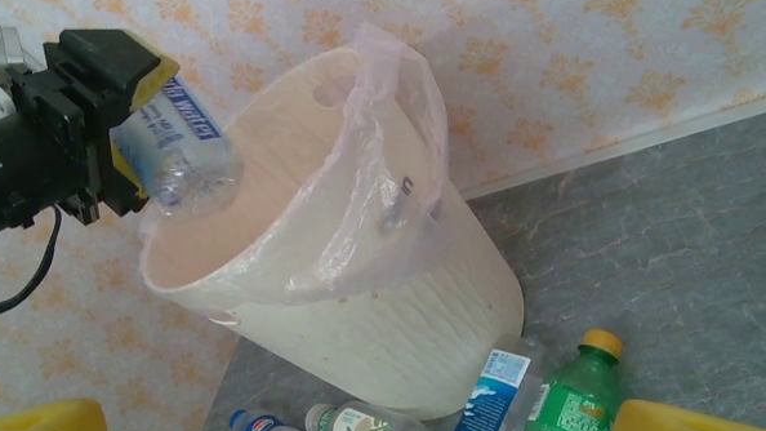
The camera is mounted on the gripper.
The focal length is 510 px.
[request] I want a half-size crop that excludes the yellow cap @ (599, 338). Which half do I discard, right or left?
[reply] right
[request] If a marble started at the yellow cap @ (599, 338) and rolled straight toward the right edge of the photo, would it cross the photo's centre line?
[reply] no
